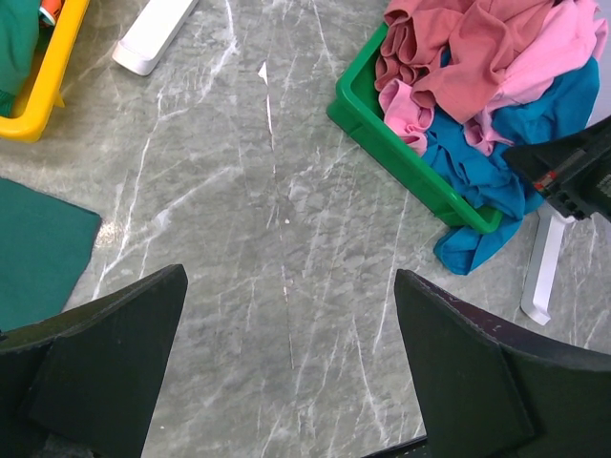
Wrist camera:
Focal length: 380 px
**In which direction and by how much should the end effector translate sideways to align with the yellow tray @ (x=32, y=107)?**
18.1 cm to the left

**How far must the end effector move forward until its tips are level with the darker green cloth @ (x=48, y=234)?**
9.9 cm

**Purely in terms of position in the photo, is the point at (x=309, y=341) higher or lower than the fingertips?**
lower

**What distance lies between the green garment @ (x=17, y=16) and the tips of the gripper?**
28.2 cm

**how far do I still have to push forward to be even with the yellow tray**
14.2 cm

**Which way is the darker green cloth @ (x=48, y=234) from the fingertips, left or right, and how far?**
19.6 cm to the left

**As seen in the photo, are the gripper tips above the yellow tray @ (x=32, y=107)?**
no

